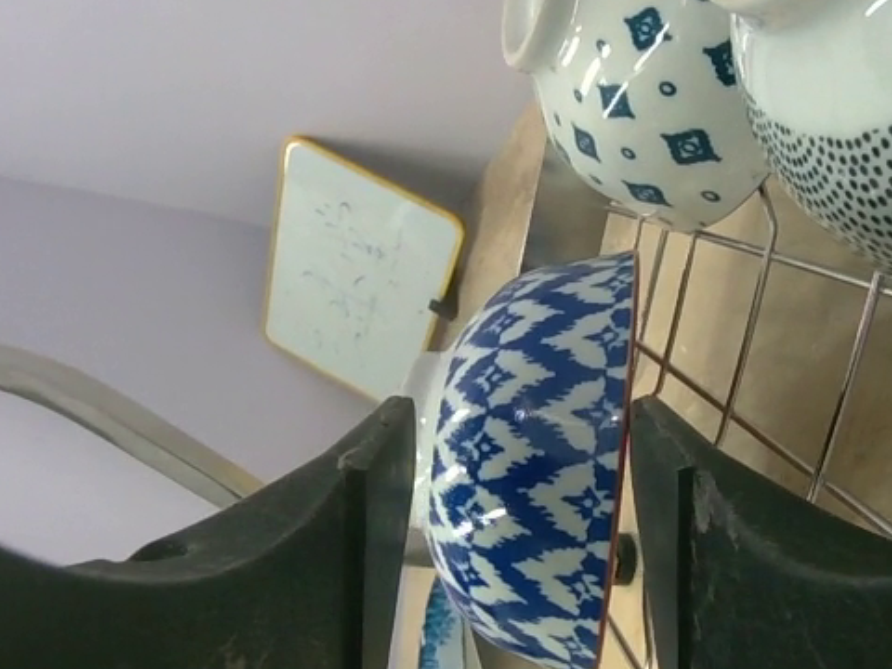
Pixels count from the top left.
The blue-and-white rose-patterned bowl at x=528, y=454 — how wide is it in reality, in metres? 0.038 m
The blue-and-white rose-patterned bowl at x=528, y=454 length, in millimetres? 80 mm
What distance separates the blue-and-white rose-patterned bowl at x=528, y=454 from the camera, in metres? 0.136 m
